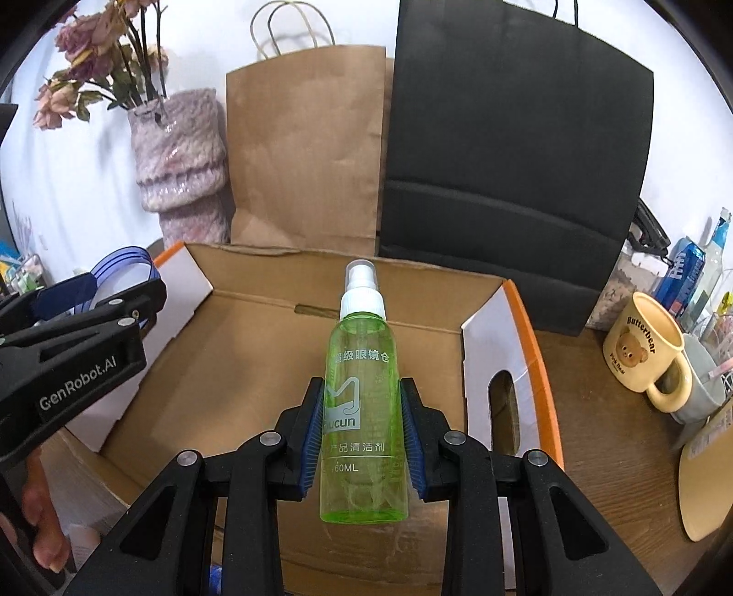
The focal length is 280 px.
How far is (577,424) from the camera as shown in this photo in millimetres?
177

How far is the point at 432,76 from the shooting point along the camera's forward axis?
157 millimetres

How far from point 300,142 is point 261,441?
0.278 metres

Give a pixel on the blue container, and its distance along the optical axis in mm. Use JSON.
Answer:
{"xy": [122, 271], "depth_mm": 131}

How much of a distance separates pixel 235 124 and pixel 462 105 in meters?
0.260

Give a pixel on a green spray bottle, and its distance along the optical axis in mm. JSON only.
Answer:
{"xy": [362, 404], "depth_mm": 93}

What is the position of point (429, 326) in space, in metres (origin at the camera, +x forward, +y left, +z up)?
(0.260, -0.063, -0.015)

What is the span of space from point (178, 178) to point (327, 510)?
0.346 metres

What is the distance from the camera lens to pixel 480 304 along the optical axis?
233 mm

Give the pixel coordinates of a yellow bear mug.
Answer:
(646, 353)

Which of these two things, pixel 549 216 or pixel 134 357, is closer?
pixel 134 357

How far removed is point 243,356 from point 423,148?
231 mm

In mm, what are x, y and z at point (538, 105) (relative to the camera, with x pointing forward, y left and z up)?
(146, -141, 165)

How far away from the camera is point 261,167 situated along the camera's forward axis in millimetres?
278

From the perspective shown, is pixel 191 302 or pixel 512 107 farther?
pixel 191 302

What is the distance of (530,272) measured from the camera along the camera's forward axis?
0.236 m

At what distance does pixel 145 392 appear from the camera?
18.4cm

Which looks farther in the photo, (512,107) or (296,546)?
(512,107)

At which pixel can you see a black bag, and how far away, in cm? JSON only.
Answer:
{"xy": [518, 156], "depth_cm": 17.9}

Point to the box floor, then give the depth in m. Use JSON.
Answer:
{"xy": [257, 367], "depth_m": 0.219}

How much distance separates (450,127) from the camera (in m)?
0.181

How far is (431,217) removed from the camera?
0.756ft
